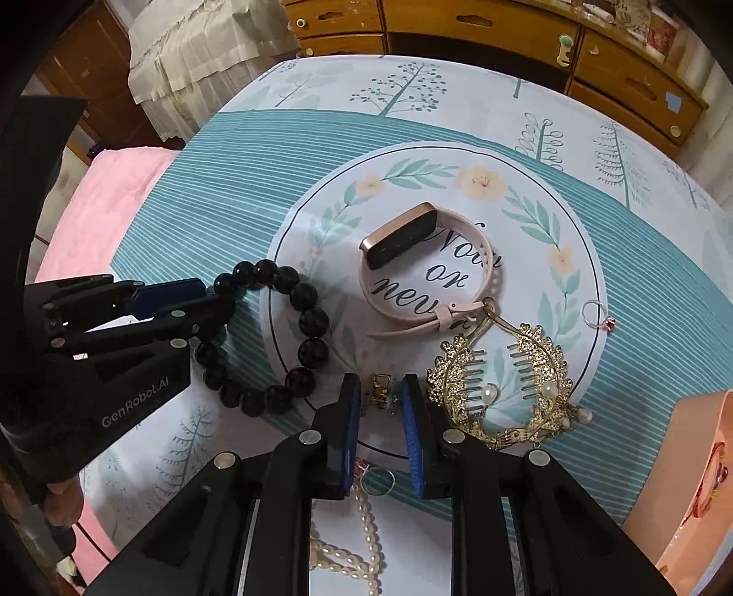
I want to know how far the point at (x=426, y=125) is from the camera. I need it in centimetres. ~18.0 centimetres
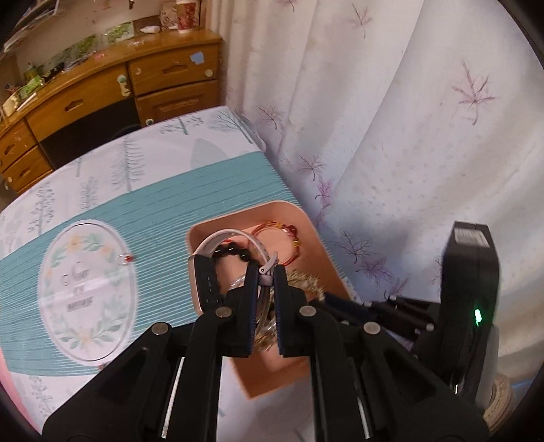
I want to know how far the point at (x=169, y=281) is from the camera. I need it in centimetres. ~21.4 centimetres
